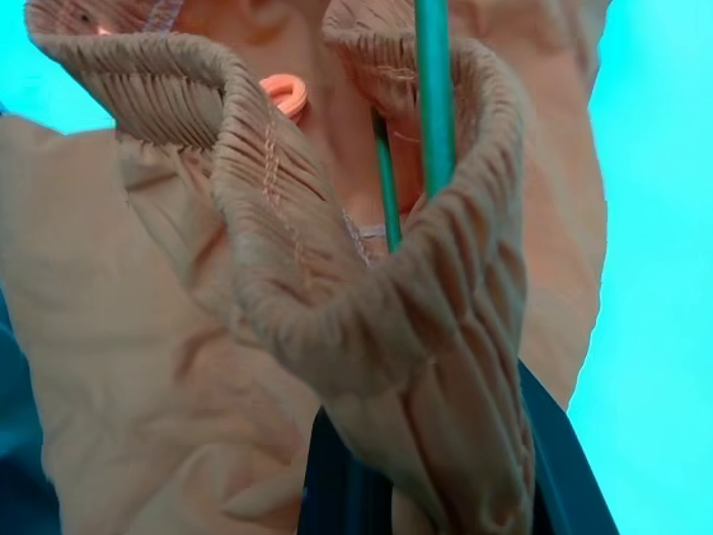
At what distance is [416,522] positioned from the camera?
0.202ft

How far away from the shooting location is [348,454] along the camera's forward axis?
0.210ft

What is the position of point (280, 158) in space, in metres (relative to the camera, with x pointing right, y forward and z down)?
(-0.011, 0.076, -0.016)

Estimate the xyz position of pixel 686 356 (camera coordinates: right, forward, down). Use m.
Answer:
(0.149, 0.221, 0.040)

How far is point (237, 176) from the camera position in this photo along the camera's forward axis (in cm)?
7.0

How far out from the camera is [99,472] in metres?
0.131

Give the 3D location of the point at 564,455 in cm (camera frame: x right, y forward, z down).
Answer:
(2.7, 6.4, 2.4)

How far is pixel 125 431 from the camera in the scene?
13.3 centimetres

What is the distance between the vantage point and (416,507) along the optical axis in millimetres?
62

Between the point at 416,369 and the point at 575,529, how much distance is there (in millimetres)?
26

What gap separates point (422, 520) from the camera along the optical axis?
6.2 cm

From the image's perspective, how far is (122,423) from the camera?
134 millimetres

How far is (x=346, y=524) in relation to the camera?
2.28 inches
